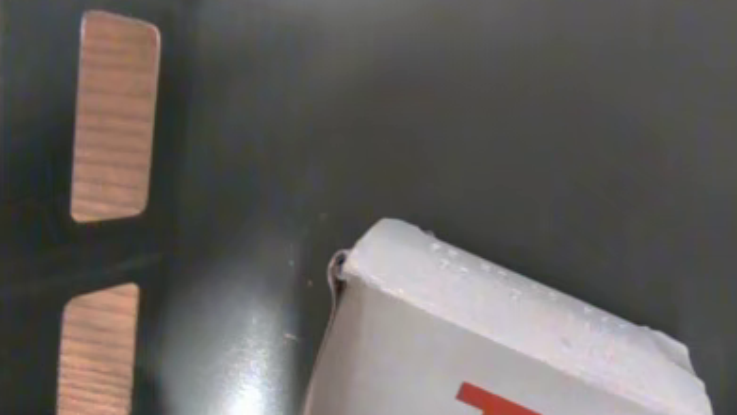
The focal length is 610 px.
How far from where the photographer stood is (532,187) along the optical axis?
0.091 meters

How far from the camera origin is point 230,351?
4.27 inches

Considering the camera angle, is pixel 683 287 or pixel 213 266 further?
pixel 213 266

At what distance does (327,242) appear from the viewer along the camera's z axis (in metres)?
0.102

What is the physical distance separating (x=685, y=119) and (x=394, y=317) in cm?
5.0

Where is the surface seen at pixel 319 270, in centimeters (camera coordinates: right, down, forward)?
(-0.8, 1.1, 10.3)

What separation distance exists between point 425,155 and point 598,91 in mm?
27

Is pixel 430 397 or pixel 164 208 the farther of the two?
pixel 164 208

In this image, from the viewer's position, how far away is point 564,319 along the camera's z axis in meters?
0.081

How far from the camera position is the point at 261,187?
10.3 cm

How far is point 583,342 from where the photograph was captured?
7.7 centimetres

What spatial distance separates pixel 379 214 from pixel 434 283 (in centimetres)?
2.2

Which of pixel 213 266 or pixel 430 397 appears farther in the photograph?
pixel 213 266

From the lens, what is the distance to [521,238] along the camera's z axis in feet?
0.303

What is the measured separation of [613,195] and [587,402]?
0.107ft

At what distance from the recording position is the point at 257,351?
10.7 cm

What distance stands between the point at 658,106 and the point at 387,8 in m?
0.042

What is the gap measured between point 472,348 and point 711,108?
0.048 m

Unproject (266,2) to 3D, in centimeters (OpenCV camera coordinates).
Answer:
(-1.5, -3.1, 9.9)

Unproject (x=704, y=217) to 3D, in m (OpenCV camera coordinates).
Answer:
(0.049, 0.001, 0.084)

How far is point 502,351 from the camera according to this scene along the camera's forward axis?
0.072m
